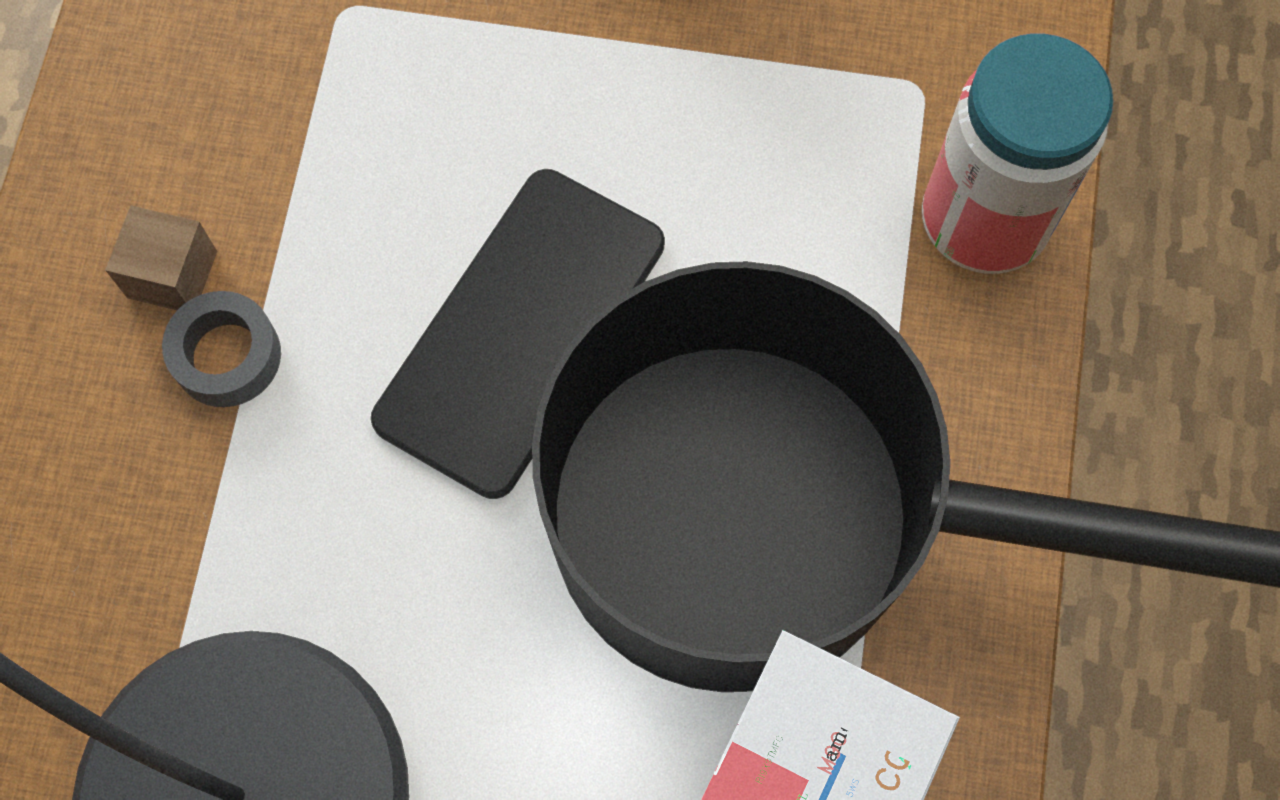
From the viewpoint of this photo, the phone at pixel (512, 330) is 0.773 m away.
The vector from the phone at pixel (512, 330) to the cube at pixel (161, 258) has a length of 0.166 m.
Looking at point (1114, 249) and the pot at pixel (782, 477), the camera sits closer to the pot at pixel (782, 477).
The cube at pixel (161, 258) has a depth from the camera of 0.758 m.
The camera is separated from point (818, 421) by 0.762 m.
